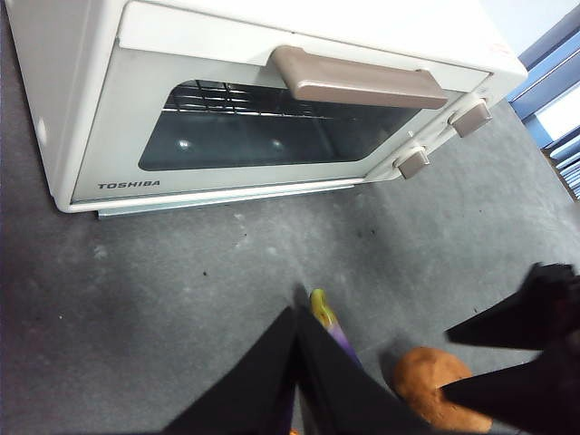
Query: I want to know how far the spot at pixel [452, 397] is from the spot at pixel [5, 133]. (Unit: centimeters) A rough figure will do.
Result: Close to 37 centimeters.
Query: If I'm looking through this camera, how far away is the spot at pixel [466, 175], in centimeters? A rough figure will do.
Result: I'd say 68 centimeters.
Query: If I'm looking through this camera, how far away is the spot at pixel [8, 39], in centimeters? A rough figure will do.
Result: Depth: 36 centimeters.
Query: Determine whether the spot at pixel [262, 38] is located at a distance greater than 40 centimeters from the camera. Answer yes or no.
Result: no
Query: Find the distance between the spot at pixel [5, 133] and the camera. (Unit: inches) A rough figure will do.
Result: Somewhere near 12 inches.
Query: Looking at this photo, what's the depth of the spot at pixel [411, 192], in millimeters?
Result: 568 millimeters or so.
